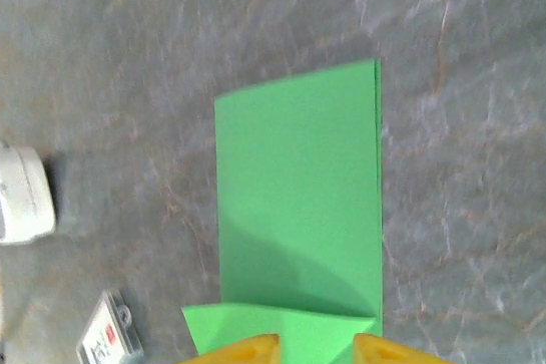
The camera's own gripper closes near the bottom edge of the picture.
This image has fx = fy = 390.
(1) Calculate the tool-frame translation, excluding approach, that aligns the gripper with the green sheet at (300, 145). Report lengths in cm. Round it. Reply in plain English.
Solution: About 1 cm to the left and 2 cm up.
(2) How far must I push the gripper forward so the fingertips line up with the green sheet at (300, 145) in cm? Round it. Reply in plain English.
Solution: I'd say 10 cm.
